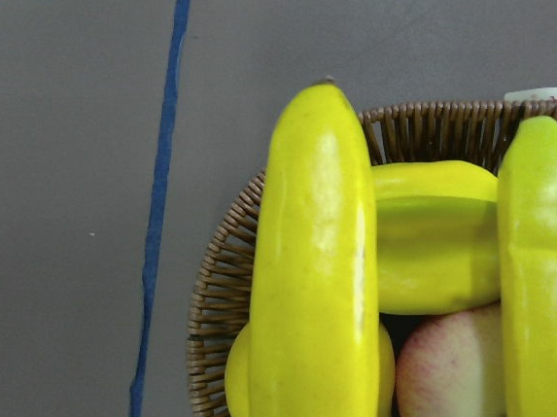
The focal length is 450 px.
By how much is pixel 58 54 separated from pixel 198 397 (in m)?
0.24

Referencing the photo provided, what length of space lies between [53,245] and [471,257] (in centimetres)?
25.1

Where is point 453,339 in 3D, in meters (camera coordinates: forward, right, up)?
(0.172, 0.067, -0.050)

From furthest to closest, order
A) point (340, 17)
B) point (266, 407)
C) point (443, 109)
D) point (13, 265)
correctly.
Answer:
point (13, 265) > point (340, 17) > point (443, 109) > point (266, 407)

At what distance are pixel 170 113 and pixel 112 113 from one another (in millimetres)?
41

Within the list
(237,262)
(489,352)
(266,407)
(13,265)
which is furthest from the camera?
(13,265)

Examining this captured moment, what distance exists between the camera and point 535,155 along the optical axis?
15.0 cm

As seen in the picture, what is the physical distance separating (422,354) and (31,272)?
248 mm

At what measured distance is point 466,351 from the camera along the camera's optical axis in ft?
0.55

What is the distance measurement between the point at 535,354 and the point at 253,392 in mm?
84

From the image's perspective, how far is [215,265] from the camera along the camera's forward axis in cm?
22.8

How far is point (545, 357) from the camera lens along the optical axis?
131mm

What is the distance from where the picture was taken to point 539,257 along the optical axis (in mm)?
139

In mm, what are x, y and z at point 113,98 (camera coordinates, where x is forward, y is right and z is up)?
(296, -109, 73)

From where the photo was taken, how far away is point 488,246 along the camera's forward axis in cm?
17.4

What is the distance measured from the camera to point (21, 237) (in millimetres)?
297

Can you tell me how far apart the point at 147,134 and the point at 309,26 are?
0.401ft

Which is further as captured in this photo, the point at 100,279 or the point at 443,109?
the point at 100,279

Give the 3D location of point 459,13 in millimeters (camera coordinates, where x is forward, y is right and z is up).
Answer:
(262, 104, 113)

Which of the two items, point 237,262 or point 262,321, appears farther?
point 237,262

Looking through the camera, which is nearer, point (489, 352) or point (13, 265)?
point (489, 352)

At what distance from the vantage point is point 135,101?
29.3cm

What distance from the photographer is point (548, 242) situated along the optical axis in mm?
139
